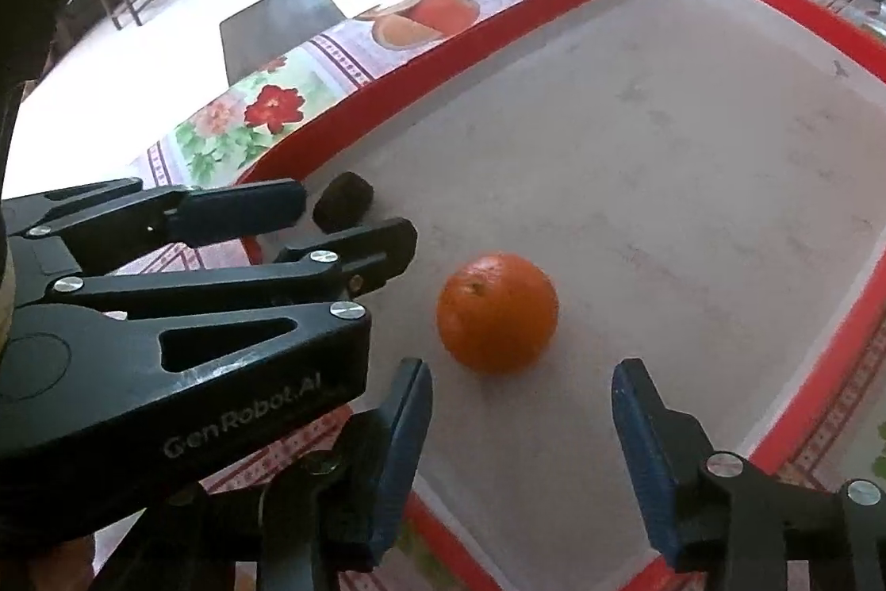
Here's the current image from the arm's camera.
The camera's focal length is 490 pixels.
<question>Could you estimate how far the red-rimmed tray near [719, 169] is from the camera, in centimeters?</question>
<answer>I'd estimate 19.1 centimeters.</answer>
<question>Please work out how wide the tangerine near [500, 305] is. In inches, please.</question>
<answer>About 1.4 inches, judging by the image.</answer>
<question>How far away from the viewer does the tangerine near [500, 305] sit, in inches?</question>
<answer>It's about 5.3 inches away.</answer>
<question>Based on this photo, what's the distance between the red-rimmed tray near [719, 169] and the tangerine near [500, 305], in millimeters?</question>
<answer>Around 117 millimeters, point to point.</answer>
